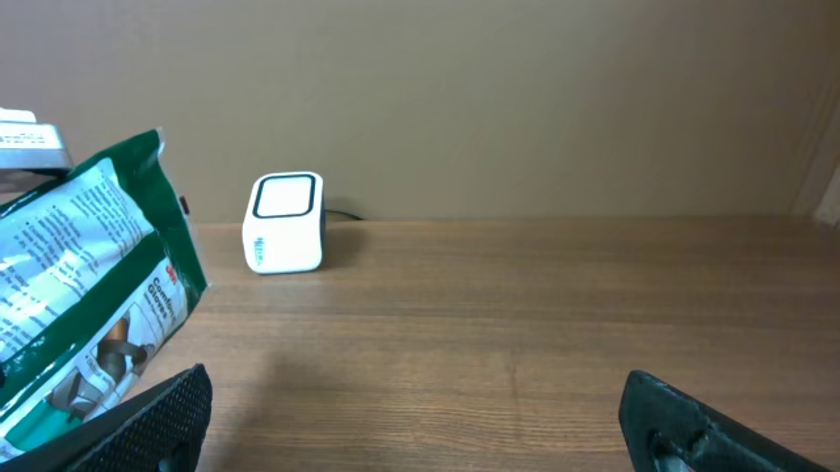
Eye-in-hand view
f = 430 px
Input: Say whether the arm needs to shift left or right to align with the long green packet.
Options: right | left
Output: left
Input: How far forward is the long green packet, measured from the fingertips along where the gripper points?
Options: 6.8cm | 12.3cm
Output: 12.3cm
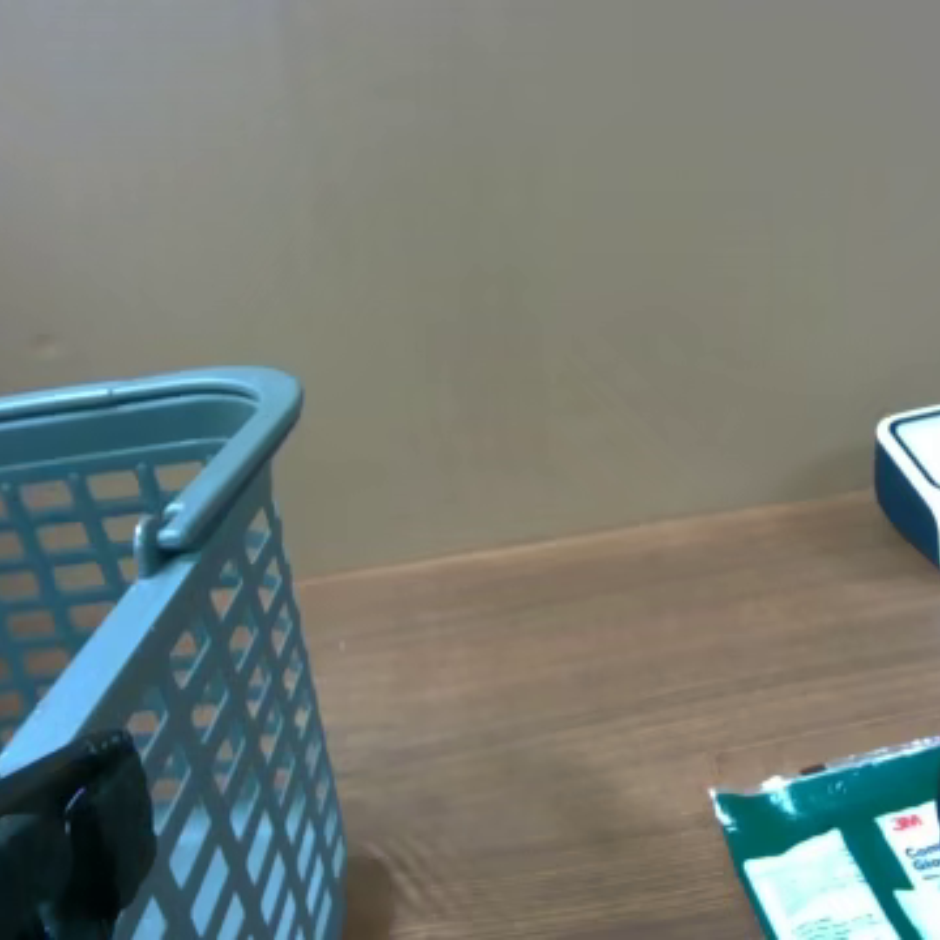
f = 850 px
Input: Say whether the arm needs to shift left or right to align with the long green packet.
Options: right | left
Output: right
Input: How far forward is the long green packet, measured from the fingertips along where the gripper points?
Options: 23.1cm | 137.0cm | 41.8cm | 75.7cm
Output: 23.1cm
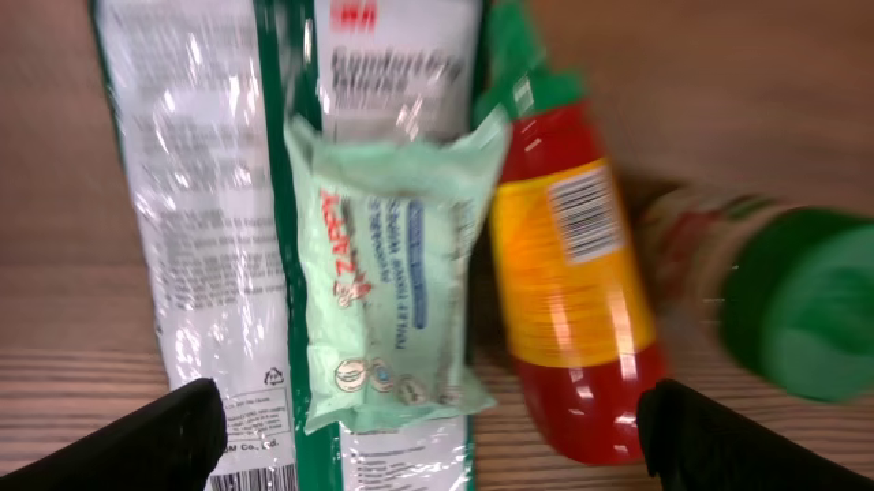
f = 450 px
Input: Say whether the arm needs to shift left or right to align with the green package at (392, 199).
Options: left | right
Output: left
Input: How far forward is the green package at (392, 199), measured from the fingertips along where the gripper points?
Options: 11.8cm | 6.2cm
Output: 6.2cm
